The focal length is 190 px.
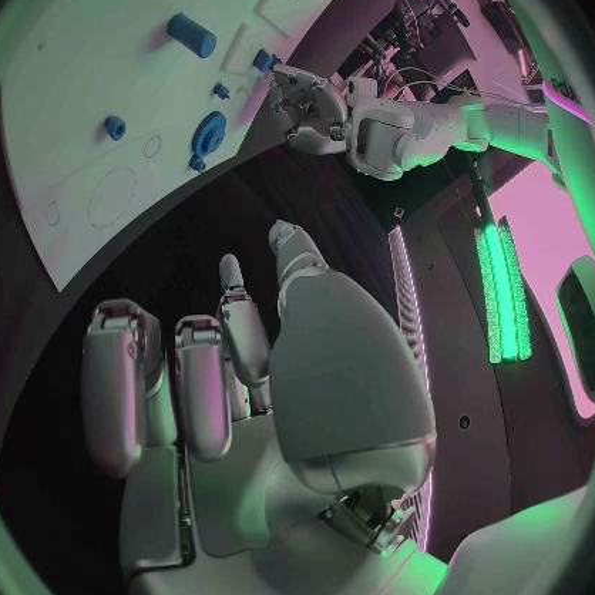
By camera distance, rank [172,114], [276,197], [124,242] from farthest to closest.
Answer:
1. [276,197]
2. [124,242]
3. [172,114]

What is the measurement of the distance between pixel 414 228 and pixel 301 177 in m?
1.755

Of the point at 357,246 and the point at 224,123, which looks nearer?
the point at 224,123

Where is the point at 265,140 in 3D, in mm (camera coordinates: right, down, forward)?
(-91, -383, 503)

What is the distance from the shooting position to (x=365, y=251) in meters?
1.790

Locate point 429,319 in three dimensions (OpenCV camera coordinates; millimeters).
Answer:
(1173, 151, 1484)

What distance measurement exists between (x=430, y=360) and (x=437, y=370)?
9.8 centimetres

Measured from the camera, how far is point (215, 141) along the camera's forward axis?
9.09 inches

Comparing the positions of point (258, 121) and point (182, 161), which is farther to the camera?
point (258, 121)

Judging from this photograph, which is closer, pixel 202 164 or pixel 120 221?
pixel 120 221

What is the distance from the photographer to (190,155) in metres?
0.228

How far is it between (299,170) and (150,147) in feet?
4.838

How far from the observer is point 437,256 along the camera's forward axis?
1.731 metres

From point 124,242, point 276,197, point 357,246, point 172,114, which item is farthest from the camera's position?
point 357,246

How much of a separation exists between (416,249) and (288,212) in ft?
5.892

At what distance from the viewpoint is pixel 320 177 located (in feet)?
5.697

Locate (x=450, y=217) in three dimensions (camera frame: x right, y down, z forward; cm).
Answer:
(183.8, -76.6, 181.8)

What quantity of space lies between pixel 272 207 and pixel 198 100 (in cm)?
79.2

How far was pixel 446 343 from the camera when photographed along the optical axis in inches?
49.25

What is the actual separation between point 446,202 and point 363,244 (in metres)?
1.412

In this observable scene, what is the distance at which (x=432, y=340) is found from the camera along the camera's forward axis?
1362 millimetres

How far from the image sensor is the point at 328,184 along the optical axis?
1.799m

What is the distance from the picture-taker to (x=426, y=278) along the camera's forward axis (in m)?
1.734
